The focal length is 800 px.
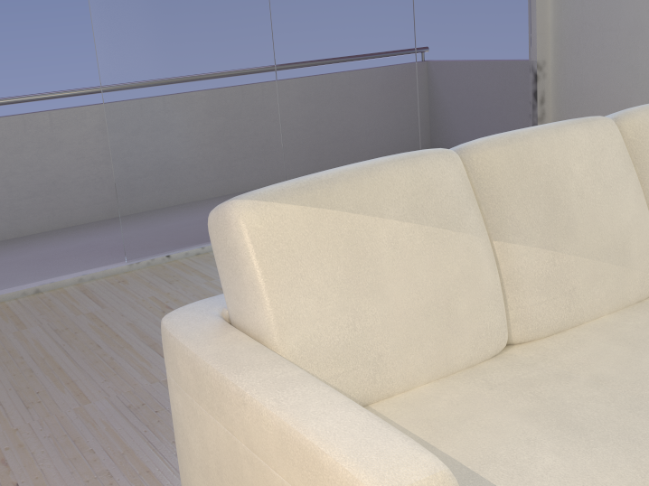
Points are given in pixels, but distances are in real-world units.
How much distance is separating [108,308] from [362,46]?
2184 mm

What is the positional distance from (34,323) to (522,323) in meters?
2.30

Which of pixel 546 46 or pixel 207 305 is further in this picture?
pixel 546 46

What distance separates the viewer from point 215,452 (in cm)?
156

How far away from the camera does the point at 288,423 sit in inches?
50.2

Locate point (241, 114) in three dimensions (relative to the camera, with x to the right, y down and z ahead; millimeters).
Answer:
(-451, -702, 4334)

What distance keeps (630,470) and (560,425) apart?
169 mm

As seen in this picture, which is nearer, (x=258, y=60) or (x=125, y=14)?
(x=125, y=14)

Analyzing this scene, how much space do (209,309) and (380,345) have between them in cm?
39

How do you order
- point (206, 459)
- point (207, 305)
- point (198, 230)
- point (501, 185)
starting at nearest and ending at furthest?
point (206, 459), point (207, 305), point (501, 185), point (198, 230)

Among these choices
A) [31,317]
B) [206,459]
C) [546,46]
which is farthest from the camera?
[546,46]

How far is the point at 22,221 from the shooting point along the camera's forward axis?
4.86 m

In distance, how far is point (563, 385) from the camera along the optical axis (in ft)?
5.69

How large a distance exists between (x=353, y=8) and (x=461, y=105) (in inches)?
40.7

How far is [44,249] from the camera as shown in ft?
14.8

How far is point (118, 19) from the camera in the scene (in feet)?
12.7

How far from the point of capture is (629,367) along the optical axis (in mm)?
1792

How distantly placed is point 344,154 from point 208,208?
93 cm

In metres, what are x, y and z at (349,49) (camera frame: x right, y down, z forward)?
(0.14, -1.13, 4.64)

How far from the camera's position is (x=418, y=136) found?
504cm

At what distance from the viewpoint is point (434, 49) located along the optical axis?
498 centimetres

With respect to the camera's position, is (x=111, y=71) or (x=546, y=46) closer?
(x=111, y=71)

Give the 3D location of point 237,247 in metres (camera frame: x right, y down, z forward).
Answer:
(-0.18, 0.01, 1.63)
